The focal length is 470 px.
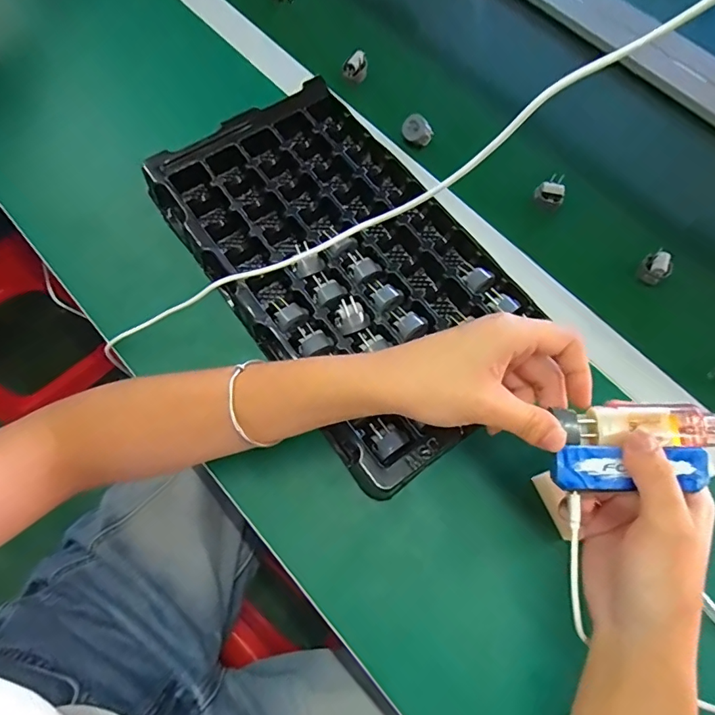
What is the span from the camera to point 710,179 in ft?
2.090

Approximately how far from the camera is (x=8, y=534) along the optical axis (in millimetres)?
296

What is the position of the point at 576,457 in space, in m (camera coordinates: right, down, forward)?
(0.127, 0.058, 0.273)

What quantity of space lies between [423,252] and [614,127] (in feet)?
1.482

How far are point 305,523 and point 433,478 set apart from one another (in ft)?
0.341

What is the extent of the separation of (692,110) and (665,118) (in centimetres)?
3.5

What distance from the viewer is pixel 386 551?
351 millimetres

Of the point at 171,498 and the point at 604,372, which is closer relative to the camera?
the point at 604,372

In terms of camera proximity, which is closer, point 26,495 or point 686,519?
point 686,519

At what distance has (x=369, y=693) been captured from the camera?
1.514 ft

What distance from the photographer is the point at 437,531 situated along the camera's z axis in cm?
35.5

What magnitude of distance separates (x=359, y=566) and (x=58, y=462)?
0.218 metres

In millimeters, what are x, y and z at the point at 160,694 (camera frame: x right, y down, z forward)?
(-167, 286, 400)

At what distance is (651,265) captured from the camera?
440 millimetres

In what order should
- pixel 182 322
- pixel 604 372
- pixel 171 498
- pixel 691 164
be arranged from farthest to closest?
pixel 691 164 → pixel 171 498 → pixel 182 322 → pixel 604 372

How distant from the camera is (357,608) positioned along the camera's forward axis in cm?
34.0

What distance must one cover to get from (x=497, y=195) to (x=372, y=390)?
54.5 cm

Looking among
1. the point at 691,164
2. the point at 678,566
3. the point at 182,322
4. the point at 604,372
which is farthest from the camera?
the point at 691,164

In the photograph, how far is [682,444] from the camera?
0.267m

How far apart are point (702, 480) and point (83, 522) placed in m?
0.556

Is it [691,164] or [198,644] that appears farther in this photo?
[691,164]

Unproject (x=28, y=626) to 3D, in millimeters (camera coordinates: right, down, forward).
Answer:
(-297, 243, 425)

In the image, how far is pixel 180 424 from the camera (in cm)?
31.4
